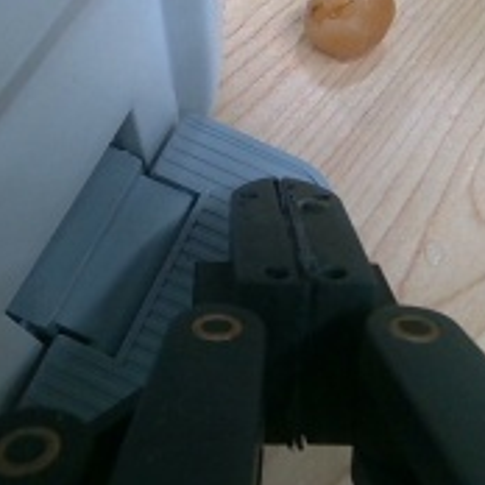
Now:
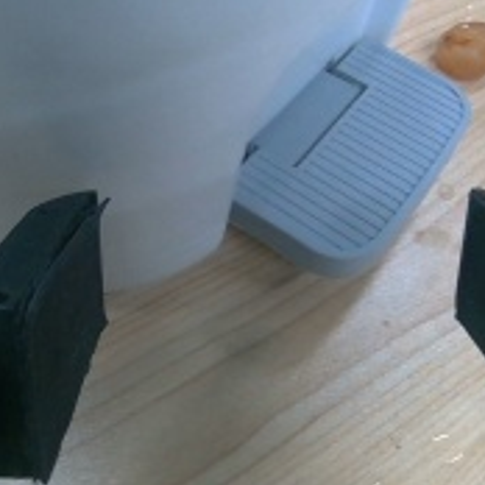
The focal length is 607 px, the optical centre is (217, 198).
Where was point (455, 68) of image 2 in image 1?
[335, 47]
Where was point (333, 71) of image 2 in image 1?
[131, 137]
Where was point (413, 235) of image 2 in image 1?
hidden
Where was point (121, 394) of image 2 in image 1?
out of view
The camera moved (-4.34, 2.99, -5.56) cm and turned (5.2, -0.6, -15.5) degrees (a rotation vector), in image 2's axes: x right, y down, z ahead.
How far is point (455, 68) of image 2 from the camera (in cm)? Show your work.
Match in image 1: (335, 47)
Lens distortion: small
Corrected for the turn = (335, 47) rotated by (-5.2, 0.6, 15.5) degrees = (368, 141)
Parallax in x = 368 - 455 = -87 px
Pixels from centre = 368 - 217 = 151 px
Depth = (focal length * move right - pixels from centre * move ahead) / parallax = (607 * (-4.34) - 151 * (-5.56)) / (-87) = (-2634.38 - (-839.56)) / (-87) = -1794.82 / (-87) = 20.6 cm
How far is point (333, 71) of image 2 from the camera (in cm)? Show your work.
Match in image 1: (131, 137)
Lens distortion: small
Corrected for the turn = (131, 137) rotated by (-5.2, 0.6, 15.5) degrees = (150, 172)
Parallax in x = 150 - 333 = -183 px
Pixels from centre = 150 - 217 = -67 px
Depth = (focal length * move right - pixels from centre * move ahead) / parallax = (607 * (-4.34) - (-67) * (-5.56)) / (-183) = (-2634.38 - 372.52) / (-183) = -3006.9 / (-183) = 16.4 cm
